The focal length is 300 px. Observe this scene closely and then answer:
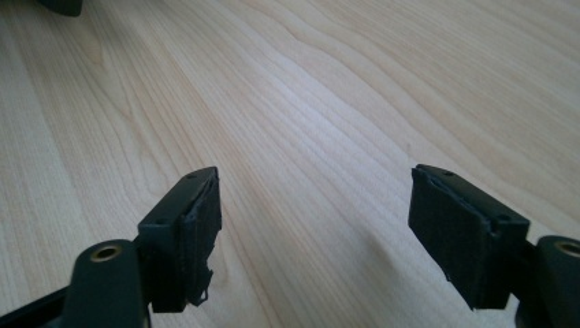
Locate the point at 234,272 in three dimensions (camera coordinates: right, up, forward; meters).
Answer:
(-0.022, -0.043, 0.118)

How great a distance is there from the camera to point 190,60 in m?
0.178

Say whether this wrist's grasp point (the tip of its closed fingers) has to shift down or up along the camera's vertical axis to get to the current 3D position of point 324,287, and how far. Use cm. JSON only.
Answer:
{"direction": "down", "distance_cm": 3.9}

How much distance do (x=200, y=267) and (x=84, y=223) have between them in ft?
0.286

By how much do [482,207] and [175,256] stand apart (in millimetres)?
71

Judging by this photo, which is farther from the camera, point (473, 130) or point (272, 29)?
point (272, 29)

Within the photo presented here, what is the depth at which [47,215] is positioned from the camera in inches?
5.29

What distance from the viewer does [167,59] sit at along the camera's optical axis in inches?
7.05

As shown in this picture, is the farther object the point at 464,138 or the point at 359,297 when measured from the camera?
the point at 464,138

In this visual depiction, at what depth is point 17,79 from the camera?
17.7 centimetres

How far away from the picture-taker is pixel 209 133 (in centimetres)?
15.1

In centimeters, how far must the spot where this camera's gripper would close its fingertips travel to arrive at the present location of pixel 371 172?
3.8

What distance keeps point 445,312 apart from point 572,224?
67 mm

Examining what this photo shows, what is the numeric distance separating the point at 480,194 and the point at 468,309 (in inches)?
2.33

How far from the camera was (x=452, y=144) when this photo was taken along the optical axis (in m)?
0.142

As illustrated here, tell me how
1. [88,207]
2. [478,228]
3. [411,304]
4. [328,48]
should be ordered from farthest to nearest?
1. [328,48]
2. [88,207]
3. [411,304]
4. [478,228]

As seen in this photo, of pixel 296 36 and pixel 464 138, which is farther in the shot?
pixel 296 36

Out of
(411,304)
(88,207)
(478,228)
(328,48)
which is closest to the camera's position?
(478,228)

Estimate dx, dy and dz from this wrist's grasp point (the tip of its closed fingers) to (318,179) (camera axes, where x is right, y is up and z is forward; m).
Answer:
(0.004, 0.001, 0.024)

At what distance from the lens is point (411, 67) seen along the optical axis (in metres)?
0.166

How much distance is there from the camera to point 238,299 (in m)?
0.113

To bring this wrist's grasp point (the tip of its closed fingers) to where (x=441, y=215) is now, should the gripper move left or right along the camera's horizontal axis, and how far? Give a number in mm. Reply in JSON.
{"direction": "right", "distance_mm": 33}

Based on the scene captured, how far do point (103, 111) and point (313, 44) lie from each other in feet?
0.412

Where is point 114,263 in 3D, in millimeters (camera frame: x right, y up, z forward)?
(-36, -20, 61)

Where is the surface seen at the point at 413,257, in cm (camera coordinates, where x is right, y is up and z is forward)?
(5.0, -3.7, 11.8)

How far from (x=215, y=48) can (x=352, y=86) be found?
0.087 m

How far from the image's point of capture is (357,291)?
0.370ft
